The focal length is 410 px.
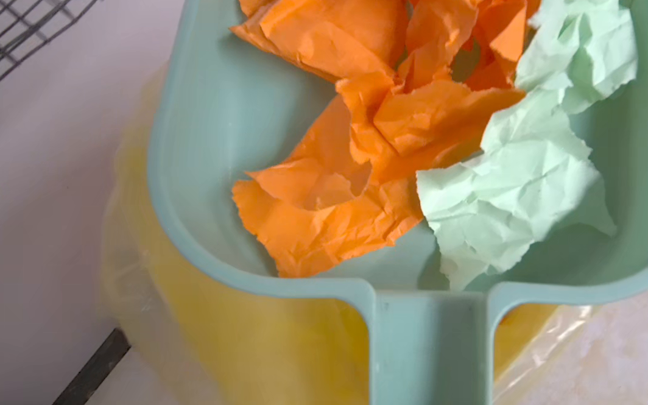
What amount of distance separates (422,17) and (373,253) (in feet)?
0.228

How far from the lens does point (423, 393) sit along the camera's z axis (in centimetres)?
7.7

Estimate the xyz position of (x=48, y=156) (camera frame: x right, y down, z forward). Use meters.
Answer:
(-0.223, -0.034, 0.411)

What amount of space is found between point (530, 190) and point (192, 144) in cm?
9.8

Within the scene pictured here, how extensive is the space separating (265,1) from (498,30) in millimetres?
82

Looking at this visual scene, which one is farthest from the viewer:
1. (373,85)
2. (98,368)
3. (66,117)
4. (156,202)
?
(98,368)

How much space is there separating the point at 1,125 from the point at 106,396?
0.933ft

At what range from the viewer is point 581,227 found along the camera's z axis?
0.371 feet

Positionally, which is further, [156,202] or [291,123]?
[291,123]

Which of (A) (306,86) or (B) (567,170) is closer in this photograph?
(B) (567,170)

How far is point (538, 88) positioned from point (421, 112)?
0.037 m

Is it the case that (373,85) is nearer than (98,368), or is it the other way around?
(373,85)

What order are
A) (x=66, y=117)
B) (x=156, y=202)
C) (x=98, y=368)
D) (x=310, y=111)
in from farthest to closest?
(x=98, y=368) → (x=66, y=117) → (x=310, y=111) → (x=156, y=202)

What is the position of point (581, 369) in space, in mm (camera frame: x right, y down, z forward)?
(249, 152, 346)

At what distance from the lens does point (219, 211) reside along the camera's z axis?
0.128 m

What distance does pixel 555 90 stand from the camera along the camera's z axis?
0.114 metres

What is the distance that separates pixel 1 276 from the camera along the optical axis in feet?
1.412

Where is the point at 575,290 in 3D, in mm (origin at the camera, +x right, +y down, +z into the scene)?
(53, 17, 77)

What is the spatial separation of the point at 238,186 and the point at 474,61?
8.2 cm

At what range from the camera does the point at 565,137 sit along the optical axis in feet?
0.380

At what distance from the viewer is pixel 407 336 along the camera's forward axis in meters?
0.080

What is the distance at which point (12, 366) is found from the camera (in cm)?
47.8

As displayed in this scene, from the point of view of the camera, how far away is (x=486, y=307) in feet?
0.249
